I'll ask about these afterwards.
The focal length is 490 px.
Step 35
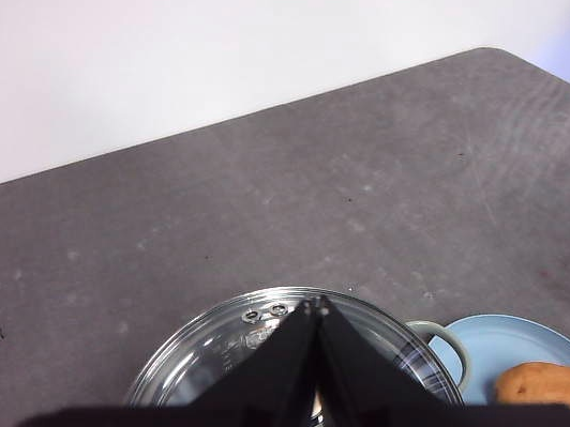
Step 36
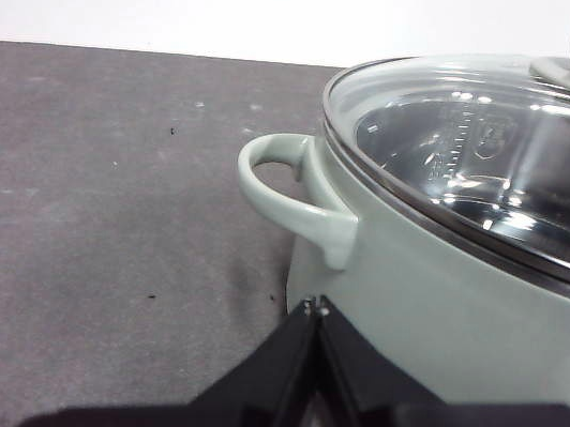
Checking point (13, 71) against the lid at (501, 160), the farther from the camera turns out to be point (13, 71).
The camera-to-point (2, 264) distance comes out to 31.7 cm.
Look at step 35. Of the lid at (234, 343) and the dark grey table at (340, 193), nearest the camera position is the lid.
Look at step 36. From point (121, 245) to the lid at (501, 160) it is 27.0 cm.
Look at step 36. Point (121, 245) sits 34.4 cm from the camera.
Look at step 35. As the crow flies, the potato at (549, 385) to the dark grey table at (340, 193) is 37.7 cm.
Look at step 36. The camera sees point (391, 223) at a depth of 16.2 cm.
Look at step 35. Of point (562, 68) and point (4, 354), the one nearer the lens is point (4, 354).
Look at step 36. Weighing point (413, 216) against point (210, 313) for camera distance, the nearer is point (413, 216).
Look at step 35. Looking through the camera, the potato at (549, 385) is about 43.7 cm away.
